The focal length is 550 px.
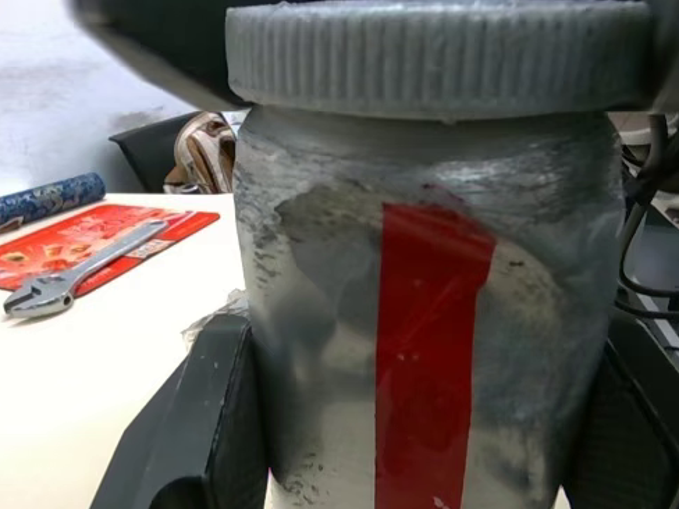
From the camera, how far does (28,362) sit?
39.9 cm

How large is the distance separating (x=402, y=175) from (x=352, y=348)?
0.021 metres

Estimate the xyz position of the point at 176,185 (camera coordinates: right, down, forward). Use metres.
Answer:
(-0.281, -0.119, 0.946)

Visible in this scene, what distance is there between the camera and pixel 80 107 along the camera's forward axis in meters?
0.977

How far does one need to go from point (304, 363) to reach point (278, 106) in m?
0.031

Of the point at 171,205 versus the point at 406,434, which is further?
the point at 171,205

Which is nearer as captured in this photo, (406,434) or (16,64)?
(406,434)

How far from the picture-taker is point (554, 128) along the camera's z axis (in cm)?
5.8

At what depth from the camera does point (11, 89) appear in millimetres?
855

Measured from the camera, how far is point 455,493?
0.229 feet

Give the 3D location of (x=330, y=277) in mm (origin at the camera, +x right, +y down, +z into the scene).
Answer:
(-1, 3, 62)

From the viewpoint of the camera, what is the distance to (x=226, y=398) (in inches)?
2.62

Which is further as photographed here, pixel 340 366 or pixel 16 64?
pixel 16 64

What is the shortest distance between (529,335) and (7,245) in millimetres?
748

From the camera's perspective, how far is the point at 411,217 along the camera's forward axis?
0.057 metres

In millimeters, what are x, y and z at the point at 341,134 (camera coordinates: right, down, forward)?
(0, -13, 59)

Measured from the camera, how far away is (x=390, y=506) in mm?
72

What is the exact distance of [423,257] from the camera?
2.30 inches

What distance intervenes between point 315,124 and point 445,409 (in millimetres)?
36

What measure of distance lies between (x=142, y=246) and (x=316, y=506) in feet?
1.936
